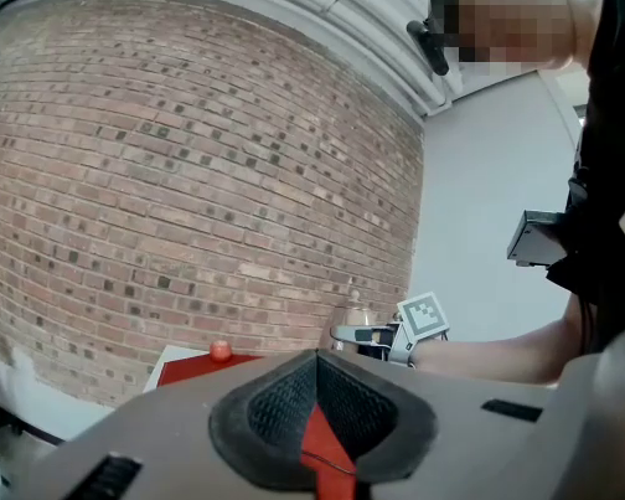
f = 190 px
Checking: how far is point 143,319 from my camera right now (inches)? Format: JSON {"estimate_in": 19.6}
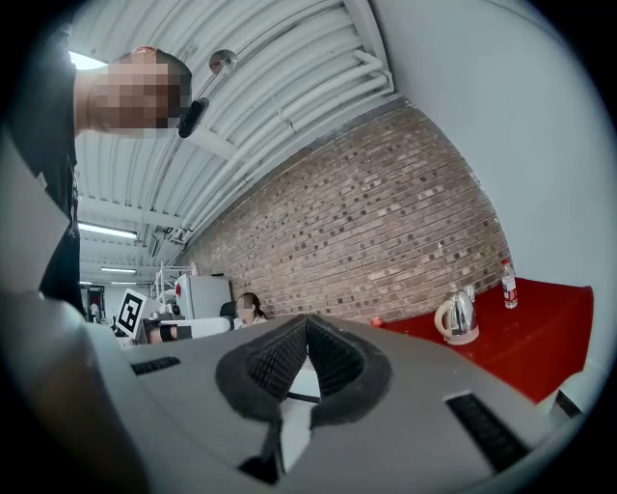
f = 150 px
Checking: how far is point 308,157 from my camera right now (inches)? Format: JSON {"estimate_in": 54.0}
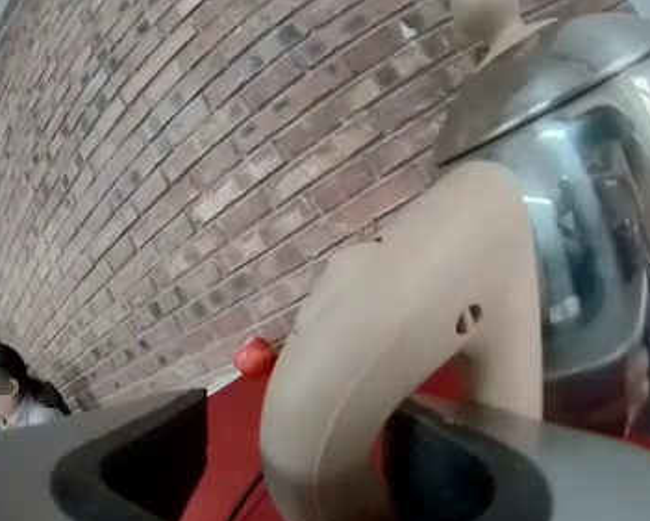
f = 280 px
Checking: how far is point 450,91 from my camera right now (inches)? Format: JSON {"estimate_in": 16.4}
